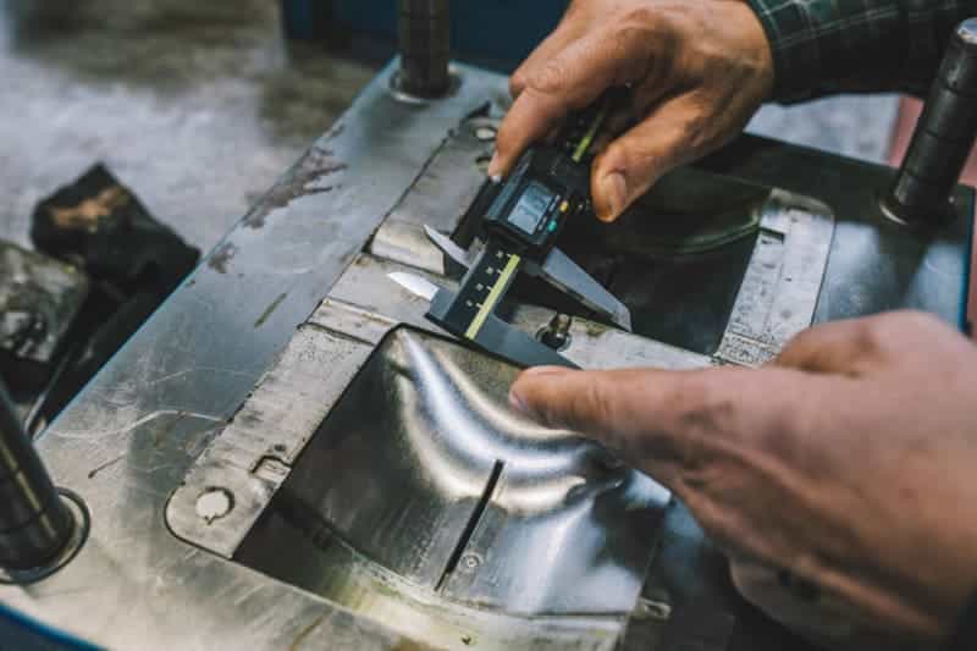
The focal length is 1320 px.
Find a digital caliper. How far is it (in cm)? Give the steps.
Position in the image: (520, 248)
Edge pixels: (474, 341), (601, 109)
Size in the image = √((601 - 474)² + (341 - 109)²) = 264 px
True size ≈ 10.5 cm
Depth = focal length · true size / size in the image = 1320 · 10.5 / 264 = 52.5 cm
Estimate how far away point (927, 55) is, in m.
0.600
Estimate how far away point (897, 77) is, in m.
0.618
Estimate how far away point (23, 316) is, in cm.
72.5
